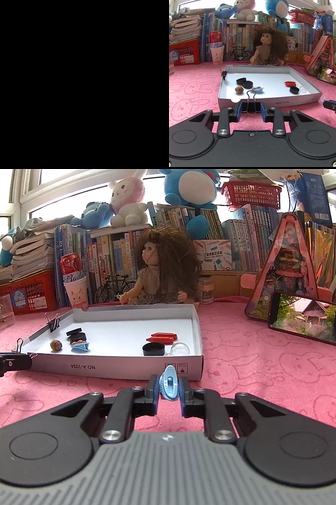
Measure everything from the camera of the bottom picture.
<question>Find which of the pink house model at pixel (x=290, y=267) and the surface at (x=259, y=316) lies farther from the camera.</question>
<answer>The surface at (x=259, y=316) is more distant.</answer>
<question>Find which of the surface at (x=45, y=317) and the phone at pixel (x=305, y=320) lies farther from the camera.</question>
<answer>The surface at (x=45, y=317) is more distant.</answer>
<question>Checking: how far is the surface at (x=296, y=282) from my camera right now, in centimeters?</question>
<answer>Roughly 33.5 centimeters from the viewpoint.</answer>
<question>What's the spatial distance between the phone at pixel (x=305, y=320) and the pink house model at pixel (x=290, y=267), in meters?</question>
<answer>It's about 0.117 meters.</answer>
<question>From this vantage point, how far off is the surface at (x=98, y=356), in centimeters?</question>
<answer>Its depth is about 22.1 centimeters.</answer>
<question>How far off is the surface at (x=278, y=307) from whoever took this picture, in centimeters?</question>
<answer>It's about 34.4 centimeters away.</answer>
